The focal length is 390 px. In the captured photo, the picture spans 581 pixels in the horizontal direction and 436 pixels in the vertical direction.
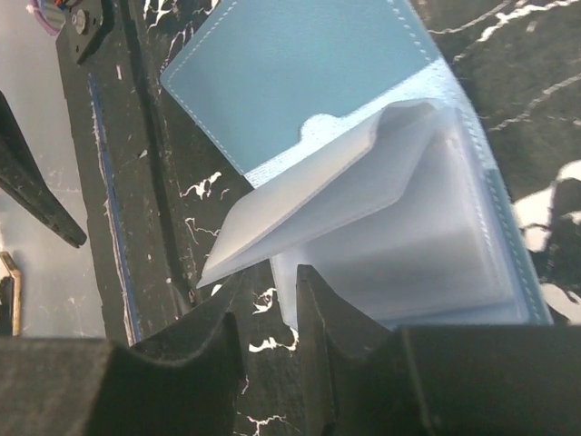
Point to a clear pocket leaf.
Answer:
[320, 191]

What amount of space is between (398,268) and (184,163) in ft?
0.529

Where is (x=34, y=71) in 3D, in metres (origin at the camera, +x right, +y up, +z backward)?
(-0.295, 0.169, -0.442)

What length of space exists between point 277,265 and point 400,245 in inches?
2.59

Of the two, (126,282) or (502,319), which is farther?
(126,282)

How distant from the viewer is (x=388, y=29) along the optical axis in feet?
0.414

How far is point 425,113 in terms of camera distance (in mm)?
134

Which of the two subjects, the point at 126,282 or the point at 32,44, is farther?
the point at 32,44

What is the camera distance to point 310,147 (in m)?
0.168

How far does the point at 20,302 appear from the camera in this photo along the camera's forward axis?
0.530m

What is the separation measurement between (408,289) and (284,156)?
0.078m

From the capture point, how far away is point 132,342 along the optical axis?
1.011ft

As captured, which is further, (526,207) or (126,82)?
(126,82)

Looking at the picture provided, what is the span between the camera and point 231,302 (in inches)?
3.92

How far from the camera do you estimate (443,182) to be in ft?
0.435

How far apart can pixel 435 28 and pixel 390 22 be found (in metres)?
0.026

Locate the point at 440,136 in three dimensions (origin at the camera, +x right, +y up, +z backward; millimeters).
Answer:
(50, 27, -132)

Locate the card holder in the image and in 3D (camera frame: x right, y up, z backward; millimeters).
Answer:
[302,73], at (4, 54, -148)

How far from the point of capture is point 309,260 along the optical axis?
0.170 meters
